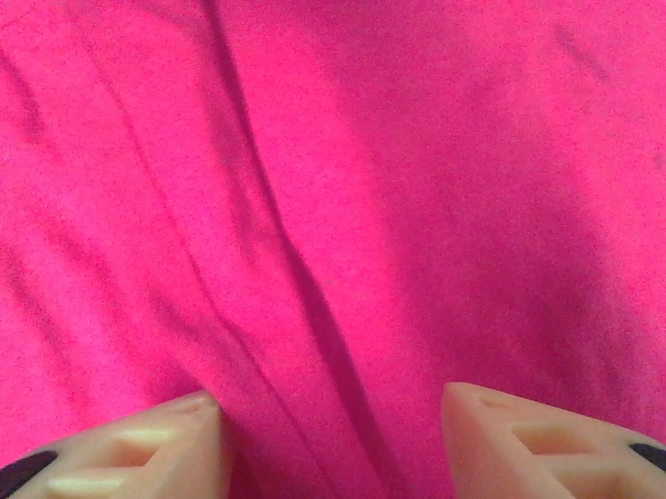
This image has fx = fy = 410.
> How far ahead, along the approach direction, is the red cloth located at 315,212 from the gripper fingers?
0.045m
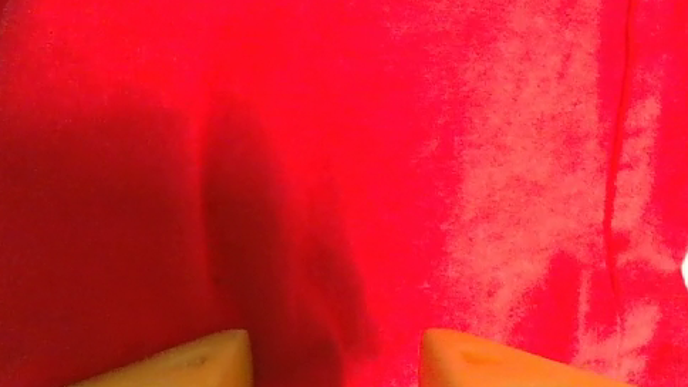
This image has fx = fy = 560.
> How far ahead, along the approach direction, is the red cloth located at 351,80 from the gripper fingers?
0.025m
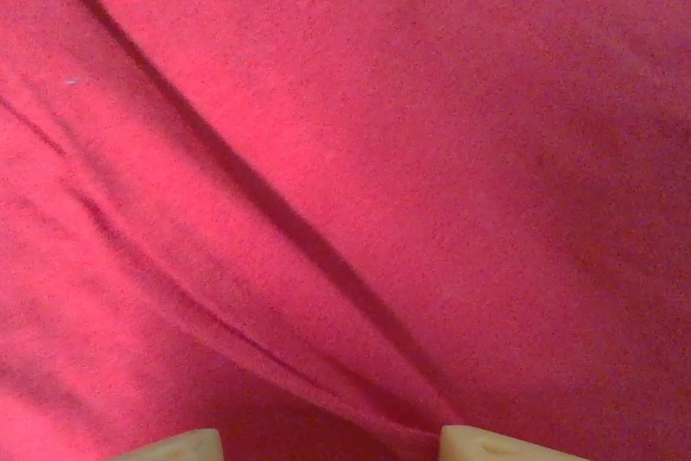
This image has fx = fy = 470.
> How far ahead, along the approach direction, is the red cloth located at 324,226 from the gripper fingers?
0.033m
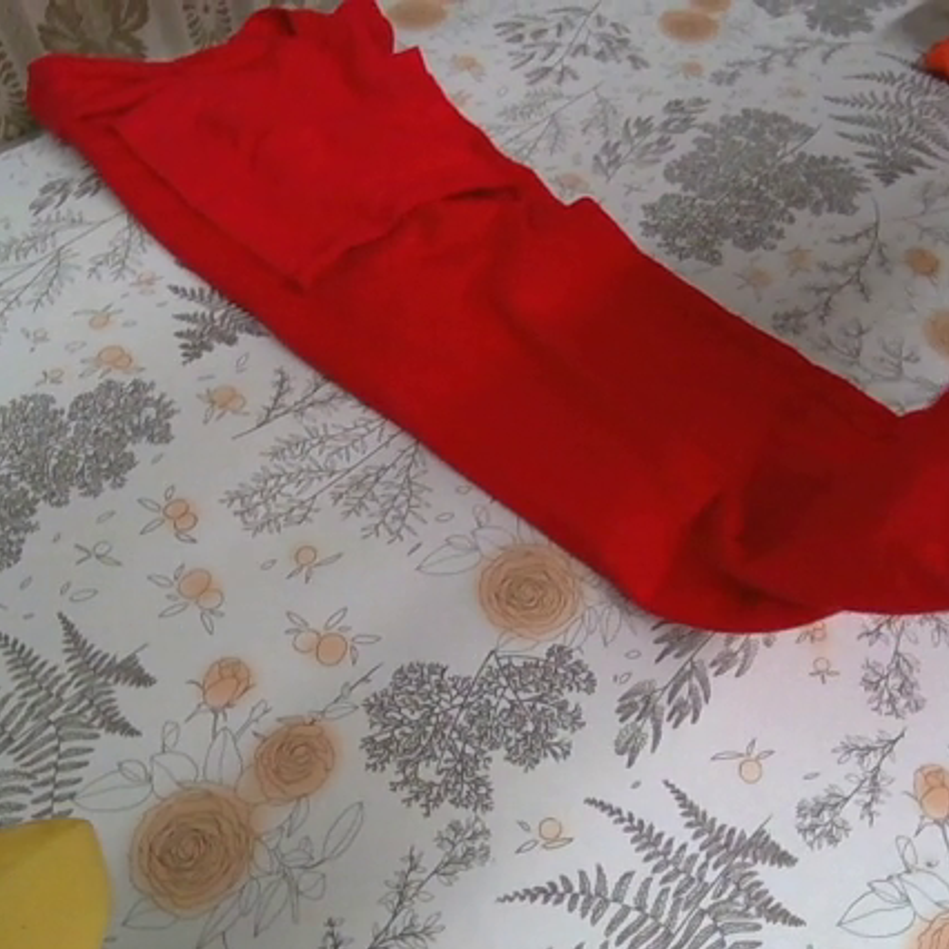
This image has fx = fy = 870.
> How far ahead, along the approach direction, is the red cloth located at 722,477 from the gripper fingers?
0.266m
